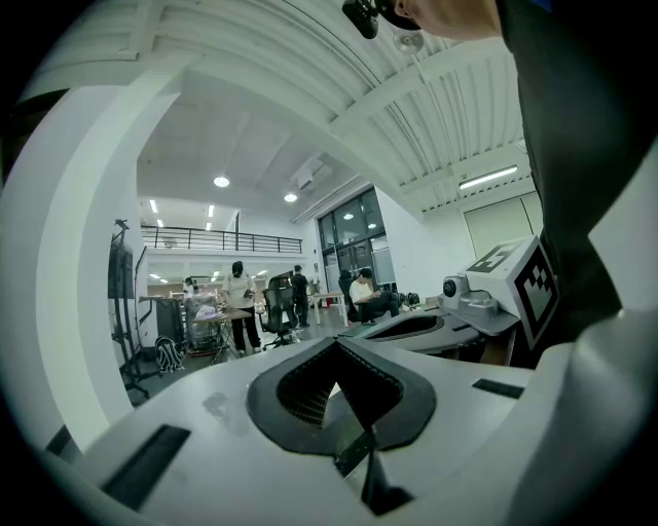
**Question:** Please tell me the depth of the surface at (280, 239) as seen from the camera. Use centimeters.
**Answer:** ~717 cm

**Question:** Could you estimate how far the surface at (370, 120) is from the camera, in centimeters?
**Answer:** ~135 cm

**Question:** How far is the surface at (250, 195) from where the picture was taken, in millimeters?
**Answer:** ~6263 mm

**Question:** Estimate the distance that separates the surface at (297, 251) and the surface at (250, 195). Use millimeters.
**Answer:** ~3462 mm

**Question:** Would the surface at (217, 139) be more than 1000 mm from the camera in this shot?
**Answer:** yes

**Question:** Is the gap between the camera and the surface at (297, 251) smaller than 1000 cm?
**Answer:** yes

